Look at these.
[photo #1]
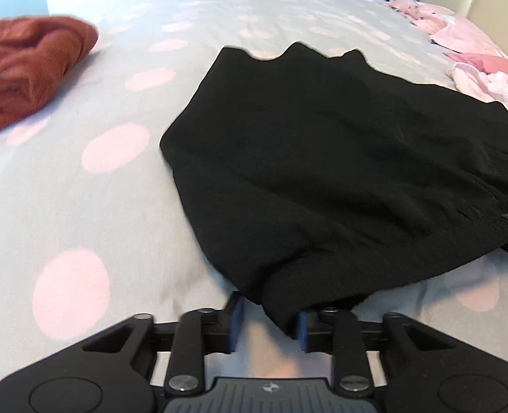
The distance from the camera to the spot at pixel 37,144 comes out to 0.27 m.
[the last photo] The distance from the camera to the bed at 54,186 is 0.23 m.
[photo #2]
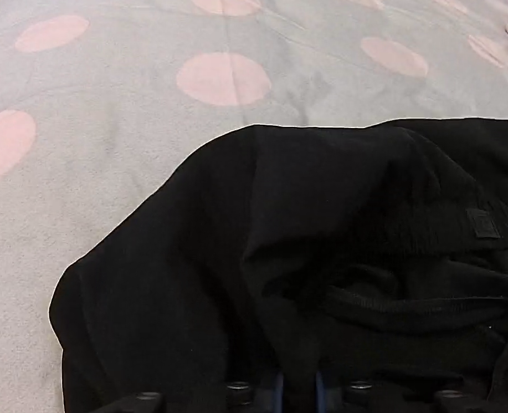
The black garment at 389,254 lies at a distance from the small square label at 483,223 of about 0.07 m.
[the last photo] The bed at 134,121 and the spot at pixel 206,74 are 0.07 m apart.
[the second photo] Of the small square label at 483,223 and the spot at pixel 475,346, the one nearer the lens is the spot at pixel 475,346.
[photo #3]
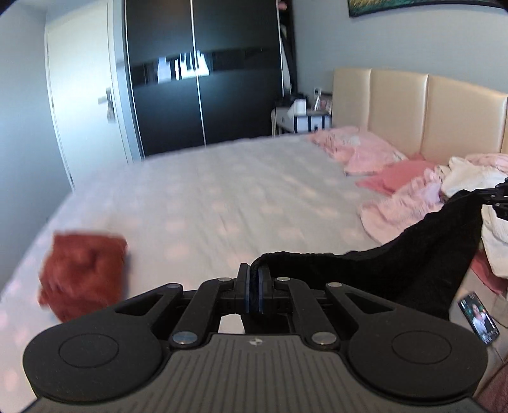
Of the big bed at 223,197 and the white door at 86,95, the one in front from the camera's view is the big bed.
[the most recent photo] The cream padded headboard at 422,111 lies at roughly 0.94 m from the camera.
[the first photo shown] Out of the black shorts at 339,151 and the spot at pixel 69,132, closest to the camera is the black shorts at 339,151.
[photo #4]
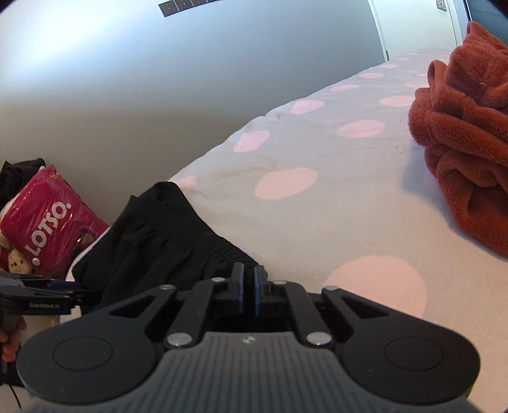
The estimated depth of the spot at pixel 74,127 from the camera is 0.86 m.
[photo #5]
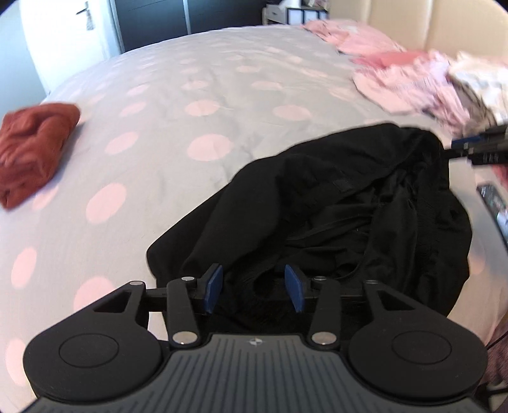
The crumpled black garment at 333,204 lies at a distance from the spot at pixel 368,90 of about 0.43 m.
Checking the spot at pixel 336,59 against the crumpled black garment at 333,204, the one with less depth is the crumpled black garment at 333,204.
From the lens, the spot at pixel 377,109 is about 0.45 m away.
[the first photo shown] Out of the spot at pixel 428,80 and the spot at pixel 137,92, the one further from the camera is the spot at pixel 428,80.
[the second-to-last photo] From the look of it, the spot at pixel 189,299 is 0.08 m from the camera.
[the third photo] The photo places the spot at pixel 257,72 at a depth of 2.24 m.
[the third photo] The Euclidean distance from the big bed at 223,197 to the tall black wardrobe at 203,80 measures 1.84 m.
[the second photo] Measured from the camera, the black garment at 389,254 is 0.20 m away.
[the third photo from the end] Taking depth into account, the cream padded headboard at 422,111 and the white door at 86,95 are 2.89 m apart.
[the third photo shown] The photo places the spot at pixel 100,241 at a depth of 0.50 m.
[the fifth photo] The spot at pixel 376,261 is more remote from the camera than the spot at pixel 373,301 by 0.13 m.
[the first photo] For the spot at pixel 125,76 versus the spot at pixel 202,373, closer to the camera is the spot at pixel 202,373.
